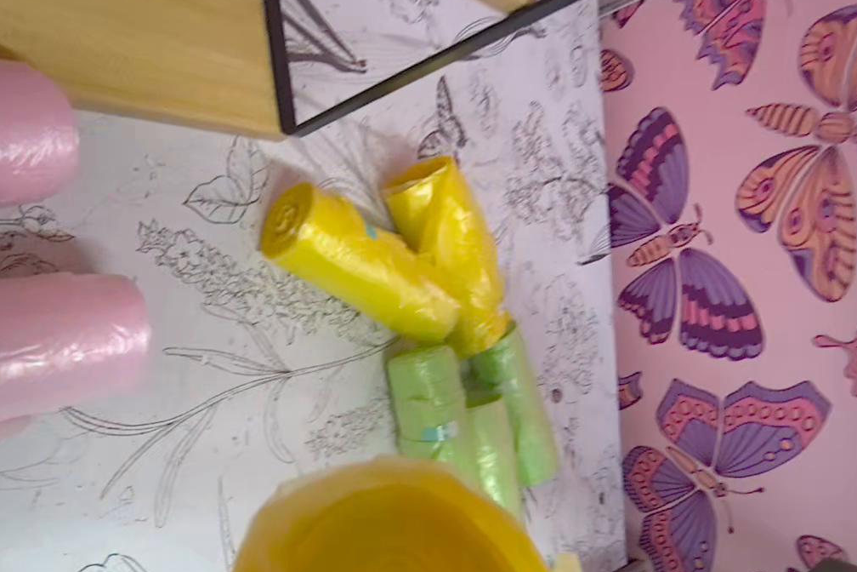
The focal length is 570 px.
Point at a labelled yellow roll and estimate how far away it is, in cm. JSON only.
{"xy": [353, 259], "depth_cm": 34.0}
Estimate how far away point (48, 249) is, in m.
0.261
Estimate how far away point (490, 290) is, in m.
0.432
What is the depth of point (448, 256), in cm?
40.7
